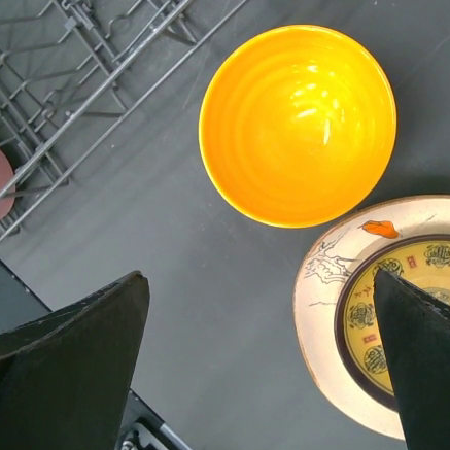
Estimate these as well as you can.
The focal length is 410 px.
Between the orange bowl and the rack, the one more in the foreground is the orange bowl.
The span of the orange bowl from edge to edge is 126 millimeters.
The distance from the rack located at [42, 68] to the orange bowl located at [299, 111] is 255 millimeters.
